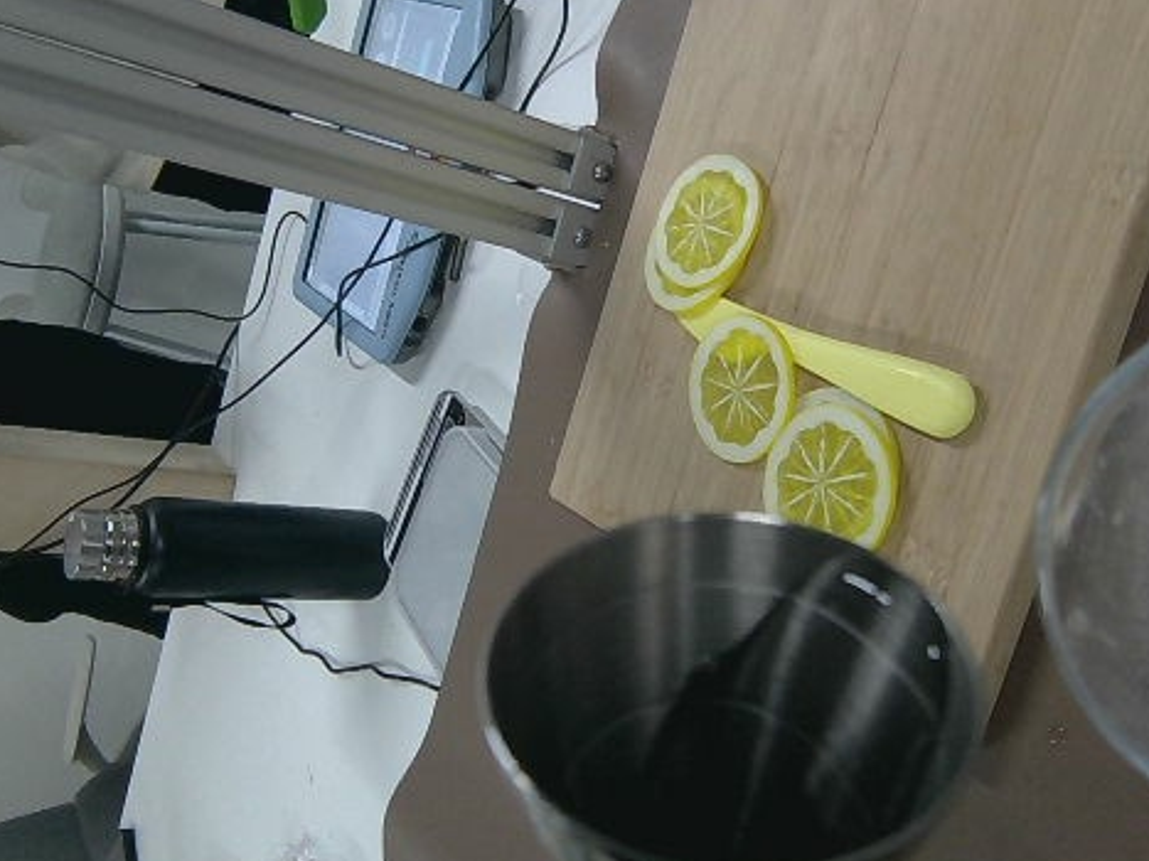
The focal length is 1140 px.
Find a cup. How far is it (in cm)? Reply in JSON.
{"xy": [731, 709], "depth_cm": 18.4}
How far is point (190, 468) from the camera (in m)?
1.14
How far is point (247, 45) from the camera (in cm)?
44.8
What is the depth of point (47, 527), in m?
1.07
